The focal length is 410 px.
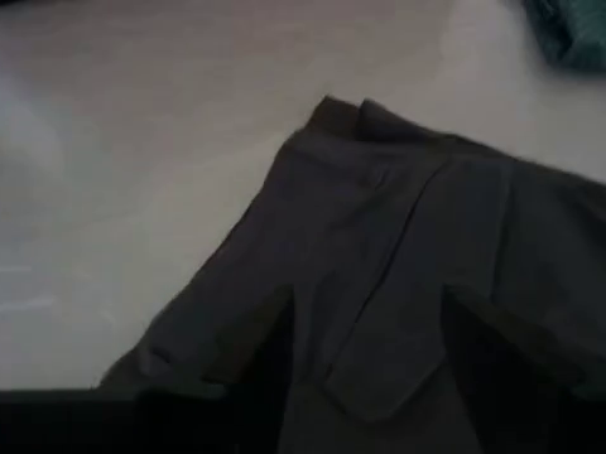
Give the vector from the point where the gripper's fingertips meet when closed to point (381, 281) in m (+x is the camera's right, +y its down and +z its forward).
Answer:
(0.029, 0.013, 0.137)

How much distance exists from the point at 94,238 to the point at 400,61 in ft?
0.89

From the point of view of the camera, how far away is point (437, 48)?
0.35 m

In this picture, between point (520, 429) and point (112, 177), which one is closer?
point (520, 429)

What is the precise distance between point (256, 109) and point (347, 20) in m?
0.12

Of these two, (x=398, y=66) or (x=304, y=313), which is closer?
(x=304, y=313)

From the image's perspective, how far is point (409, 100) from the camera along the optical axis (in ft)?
1.07

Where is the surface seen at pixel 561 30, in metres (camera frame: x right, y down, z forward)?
(0.220, -0.168, 0.330)

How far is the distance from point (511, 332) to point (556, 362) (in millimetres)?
12

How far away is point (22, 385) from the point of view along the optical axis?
24.5cm

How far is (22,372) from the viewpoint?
0.25 metres

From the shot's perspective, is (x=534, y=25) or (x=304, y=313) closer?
(x=304, y=313)

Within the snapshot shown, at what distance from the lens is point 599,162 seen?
12.03 inches

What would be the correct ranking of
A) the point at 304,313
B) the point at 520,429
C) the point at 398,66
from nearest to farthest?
the point at 520,429 < the point at 304,313 < the point at 398,66

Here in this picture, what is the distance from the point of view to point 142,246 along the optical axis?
0.911ft

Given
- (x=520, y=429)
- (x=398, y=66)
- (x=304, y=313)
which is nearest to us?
(x=520, y=429)

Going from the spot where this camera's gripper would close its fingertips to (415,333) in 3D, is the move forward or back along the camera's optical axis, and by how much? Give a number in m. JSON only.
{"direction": "forward", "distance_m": 0.125}

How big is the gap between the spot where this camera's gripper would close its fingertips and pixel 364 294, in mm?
137

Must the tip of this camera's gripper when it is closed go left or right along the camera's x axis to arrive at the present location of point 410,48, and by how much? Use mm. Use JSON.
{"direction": "right", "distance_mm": 74}

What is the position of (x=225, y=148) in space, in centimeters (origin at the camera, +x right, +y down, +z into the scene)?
(-5.6, -5.8, 30.7)

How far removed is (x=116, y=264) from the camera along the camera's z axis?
0.896ft

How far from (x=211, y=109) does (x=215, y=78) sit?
0.03 meters

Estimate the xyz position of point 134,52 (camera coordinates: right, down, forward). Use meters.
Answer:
(-0.135, -0.141, 0.340)

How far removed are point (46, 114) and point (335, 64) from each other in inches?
8.75

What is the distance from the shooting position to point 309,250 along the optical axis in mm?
256

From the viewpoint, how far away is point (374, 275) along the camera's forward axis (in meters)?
0.25

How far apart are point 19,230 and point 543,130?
1.280 ft
